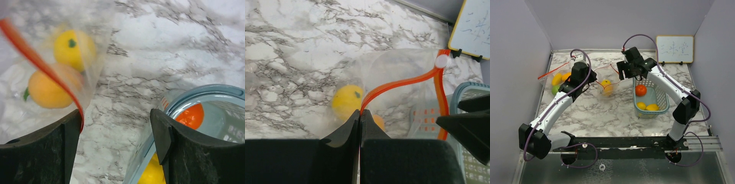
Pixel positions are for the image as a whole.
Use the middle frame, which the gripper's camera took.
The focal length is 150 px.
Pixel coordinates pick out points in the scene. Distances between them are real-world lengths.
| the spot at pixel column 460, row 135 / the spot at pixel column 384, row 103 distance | 0.240 metres |
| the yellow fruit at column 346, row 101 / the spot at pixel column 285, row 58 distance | 0.172 metres |
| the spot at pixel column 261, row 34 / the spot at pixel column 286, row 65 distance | 0.084 metres |
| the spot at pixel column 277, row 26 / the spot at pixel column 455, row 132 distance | 0.410 metres |
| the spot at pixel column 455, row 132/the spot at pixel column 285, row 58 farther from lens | The spot at pixel column 285, row 58 |
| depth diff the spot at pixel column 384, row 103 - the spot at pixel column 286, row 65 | 0.095 metres |
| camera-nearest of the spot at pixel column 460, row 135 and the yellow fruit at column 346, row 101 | The spot at pixel column 460, row 135 |
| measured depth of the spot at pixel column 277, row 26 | 0.338 metres |
